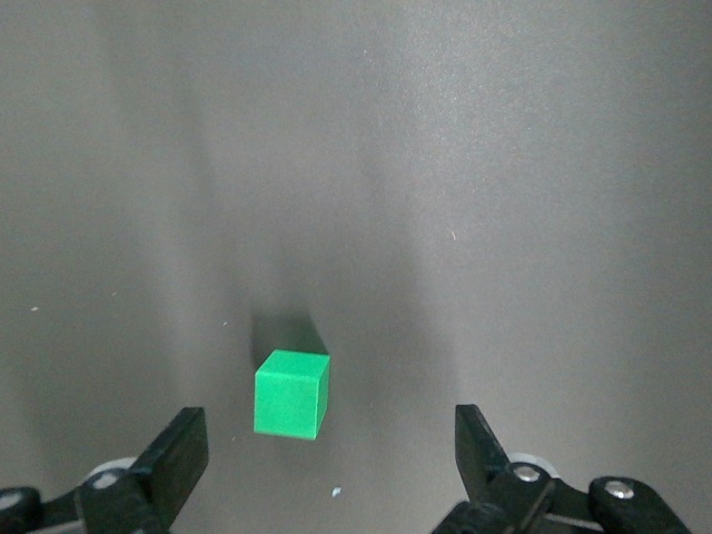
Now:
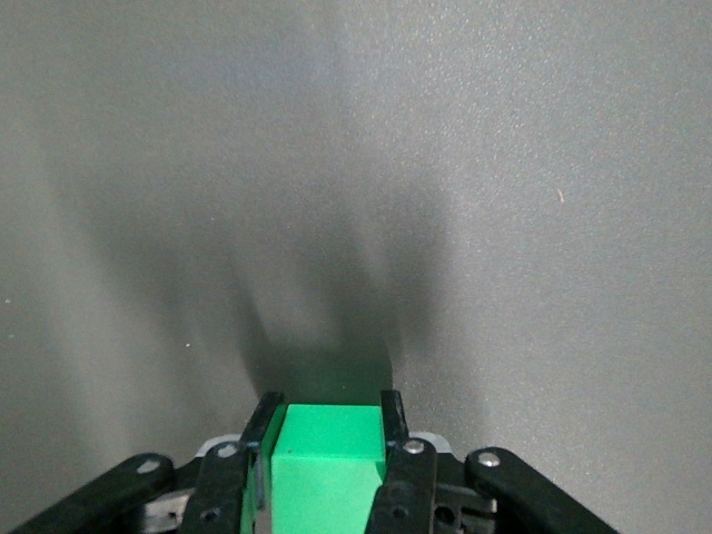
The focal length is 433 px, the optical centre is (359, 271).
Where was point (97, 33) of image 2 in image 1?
[176, 135]
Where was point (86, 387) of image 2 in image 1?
[160, 350]
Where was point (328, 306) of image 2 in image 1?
[312, 301]
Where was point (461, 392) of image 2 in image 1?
[394, 356]
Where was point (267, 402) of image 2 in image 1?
on the gripper
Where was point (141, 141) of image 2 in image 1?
[200, 199]
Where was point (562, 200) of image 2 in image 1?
[454, 239]
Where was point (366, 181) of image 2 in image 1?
[335, 226]
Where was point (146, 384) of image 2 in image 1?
[198, 348]
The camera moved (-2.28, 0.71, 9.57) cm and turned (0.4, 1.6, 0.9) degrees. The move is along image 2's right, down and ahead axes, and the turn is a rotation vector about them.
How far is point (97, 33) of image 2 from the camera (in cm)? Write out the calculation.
In image 1: (176, 135)
Lens distortion: small
Corrected for the turn = (176, 135) rotated by (-0.4, -1.6, -0.9) degrees = (160, 140)
Shift in y = 140 - 33 = 107 px
Pixels from centre = 140 - 271 = -131 px
Depth = (focal length × move down - pixels from centre × move ahead) / shift = (433 × 0.71 - (-131) × 9.57) / 107 = (307.43 - (-1253.67)) / 107 = 1561.1 / 107 = 14.6 cm
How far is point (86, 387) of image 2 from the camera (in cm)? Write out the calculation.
In image 1: (160, 350)
Lens distortion: small
Corrected for the turn = (160, 350) rotated by (-0.4, -1.6, -0.9) degrees = (146, 357)
Shift in x = 146 - 86 = 60 px
Pixels from centre = 146 - 359 = -213 px
Depth = (focal length × move right - pixels from centre × move ahead) / shift = (433 × (-2.28) - (-213) × 9.57) / 60 = (-987.24 - (-2038.41)) / 60 = 1051.17 / 60 = 17.5 cm
